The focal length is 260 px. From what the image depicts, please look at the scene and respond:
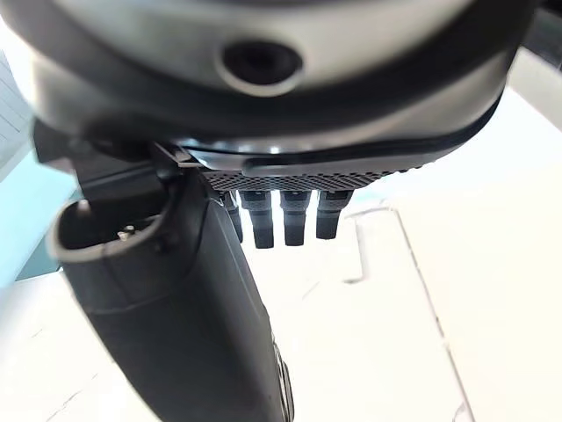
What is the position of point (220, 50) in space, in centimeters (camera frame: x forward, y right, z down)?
(4.3, -1.0, -2.8)

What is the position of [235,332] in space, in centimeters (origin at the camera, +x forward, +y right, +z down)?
(7.0, -1.2, 3.0)

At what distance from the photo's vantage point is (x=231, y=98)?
1.91 inches

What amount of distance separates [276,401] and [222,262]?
2.35 inches

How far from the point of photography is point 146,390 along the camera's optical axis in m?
0.066

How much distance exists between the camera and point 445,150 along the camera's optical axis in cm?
6.1

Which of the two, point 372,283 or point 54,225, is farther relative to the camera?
point 372,283

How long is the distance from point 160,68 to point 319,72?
0.027 metres

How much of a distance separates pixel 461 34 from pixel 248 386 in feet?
0.303

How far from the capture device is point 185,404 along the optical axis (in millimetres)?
69

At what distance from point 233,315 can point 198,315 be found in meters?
0.011

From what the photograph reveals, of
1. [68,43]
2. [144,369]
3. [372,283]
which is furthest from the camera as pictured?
[372,283]

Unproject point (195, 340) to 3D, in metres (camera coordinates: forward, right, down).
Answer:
(0.063, -0.020, 0.028)

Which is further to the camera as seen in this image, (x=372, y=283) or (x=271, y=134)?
(x=372, y=283)

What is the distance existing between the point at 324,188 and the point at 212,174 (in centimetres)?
4.0

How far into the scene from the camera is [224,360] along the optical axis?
68 millimetres

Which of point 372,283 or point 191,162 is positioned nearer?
point 191,162

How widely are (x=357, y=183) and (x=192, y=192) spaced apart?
0.053 meters

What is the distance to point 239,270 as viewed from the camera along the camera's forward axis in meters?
0.077

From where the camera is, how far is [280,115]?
51 millimetres

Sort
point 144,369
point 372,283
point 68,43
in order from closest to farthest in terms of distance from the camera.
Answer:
point 68,43 → point 144,369 → point 372,283

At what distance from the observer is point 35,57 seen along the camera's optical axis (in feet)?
0.140

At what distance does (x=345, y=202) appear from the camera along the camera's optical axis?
0.405ft
